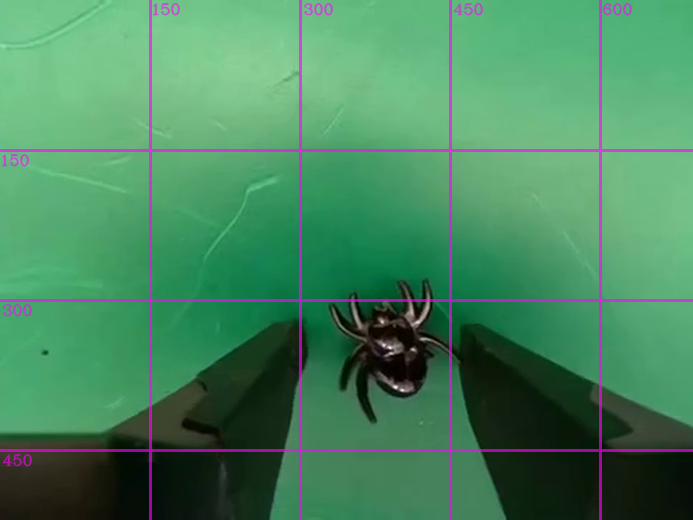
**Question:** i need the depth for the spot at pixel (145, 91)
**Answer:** about 3.6 inches

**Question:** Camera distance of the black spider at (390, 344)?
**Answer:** about 4.1 inches

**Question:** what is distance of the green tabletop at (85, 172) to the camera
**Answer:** about 3.7 inches

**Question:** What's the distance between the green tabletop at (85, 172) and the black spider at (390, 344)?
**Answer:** about 2.9 inches

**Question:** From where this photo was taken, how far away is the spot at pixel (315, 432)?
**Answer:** about 4.2 inches

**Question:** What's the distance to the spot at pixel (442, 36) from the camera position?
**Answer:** about 3.6 inches

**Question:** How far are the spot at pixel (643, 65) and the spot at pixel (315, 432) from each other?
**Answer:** about 4.1 inches

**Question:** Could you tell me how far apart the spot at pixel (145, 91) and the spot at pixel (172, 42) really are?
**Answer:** about 0.4 inches

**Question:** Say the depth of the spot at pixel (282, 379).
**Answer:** about 3.5 inches

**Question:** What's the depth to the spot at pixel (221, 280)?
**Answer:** about 3.9 inches

